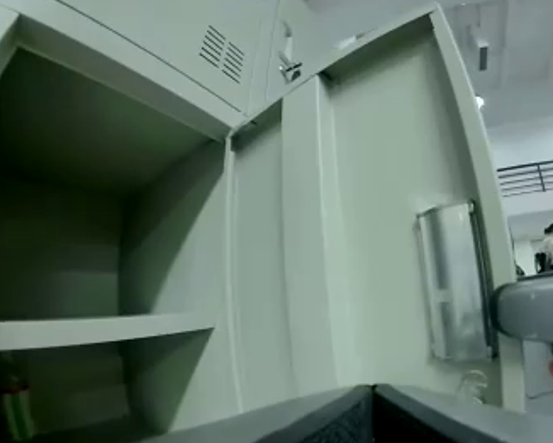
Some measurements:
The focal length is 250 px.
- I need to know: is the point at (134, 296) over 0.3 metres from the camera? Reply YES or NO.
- YES.
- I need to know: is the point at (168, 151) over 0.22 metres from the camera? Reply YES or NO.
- YES.
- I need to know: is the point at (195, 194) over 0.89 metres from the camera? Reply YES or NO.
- NO.
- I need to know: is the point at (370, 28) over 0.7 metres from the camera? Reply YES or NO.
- YES.
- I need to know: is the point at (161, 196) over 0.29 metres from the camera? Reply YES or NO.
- YES.
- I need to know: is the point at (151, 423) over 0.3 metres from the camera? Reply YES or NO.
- YES.
